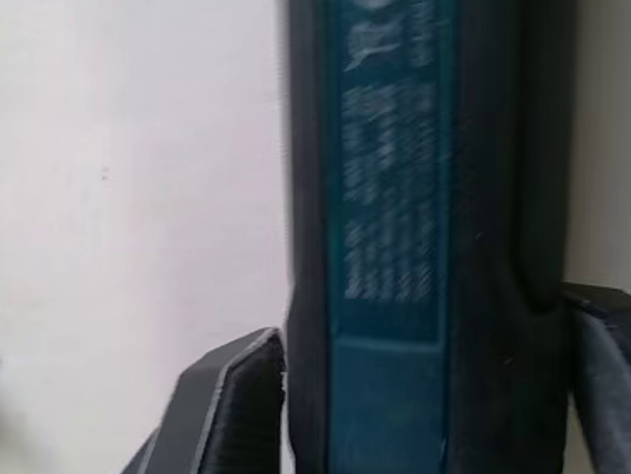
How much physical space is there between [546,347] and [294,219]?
0.033 m

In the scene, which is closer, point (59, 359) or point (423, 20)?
point (423, 20)

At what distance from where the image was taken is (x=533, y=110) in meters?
0.069

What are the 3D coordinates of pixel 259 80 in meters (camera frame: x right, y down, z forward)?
(-0.008, -0.023, 0.101)

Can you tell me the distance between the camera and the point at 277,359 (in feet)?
0.296

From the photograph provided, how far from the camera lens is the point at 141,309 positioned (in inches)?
4.66

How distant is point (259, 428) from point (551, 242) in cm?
4.2

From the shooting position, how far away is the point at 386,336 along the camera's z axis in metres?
0.070

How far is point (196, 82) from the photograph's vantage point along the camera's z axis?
4.18 inches

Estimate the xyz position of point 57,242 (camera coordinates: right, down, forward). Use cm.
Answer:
(-4.7, 0.1, 12.5)

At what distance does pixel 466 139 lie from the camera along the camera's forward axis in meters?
0.067

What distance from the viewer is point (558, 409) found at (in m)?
0.075

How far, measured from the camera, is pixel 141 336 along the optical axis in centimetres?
11.9

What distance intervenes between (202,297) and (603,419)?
6.7cm

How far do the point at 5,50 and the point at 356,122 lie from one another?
8.2cm

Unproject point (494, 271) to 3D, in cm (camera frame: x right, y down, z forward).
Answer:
(1.9, 0.4, 6.8)

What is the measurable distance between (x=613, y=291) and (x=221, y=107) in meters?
0.064

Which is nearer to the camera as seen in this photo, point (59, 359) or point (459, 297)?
point (459, 297)

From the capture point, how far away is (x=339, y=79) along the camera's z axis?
0.228 ft

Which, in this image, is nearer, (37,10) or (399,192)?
(399,192)

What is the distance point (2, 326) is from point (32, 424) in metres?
0.021
